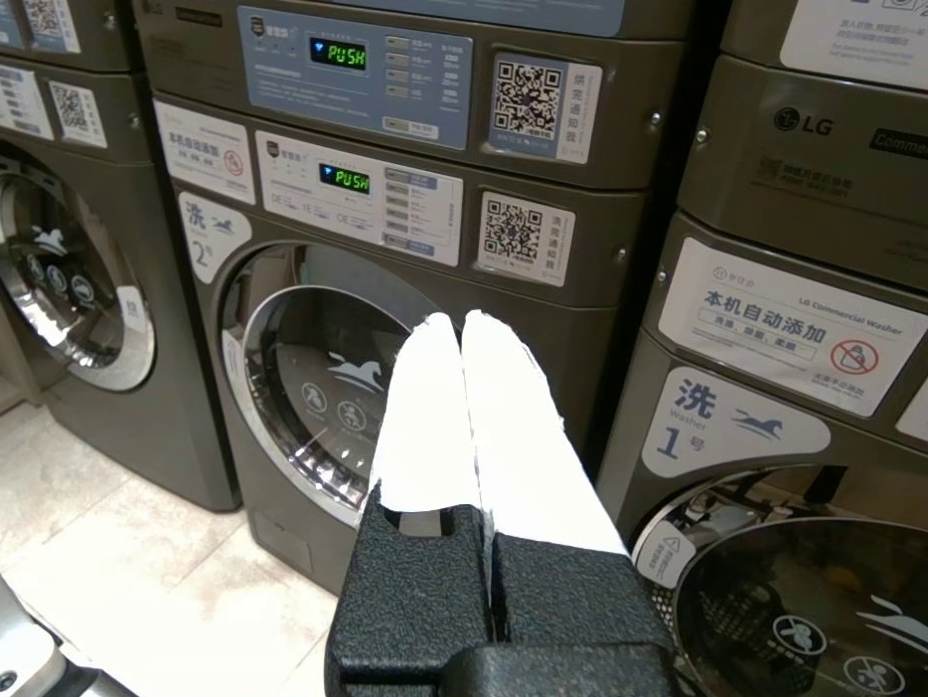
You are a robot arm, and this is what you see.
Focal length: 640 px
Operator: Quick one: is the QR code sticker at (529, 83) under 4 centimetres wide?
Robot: Nope
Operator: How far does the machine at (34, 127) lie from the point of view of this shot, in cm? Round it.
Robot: Approximately 104 centimetres
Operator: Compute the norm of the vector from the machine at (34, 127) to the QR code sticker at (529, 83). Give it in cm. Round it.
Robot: Approximately 87 centimetres
